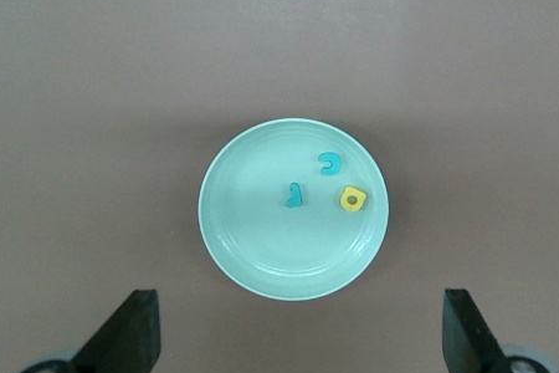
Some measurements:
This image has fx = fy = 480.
How far past the fingertips, in the pointing direction, is the green plate near (299, 251)?
=> Around 13.9 inches
What's the sideways correction so the jaws line up with the green plate near (299, 251)?
=> 1.0 inches left
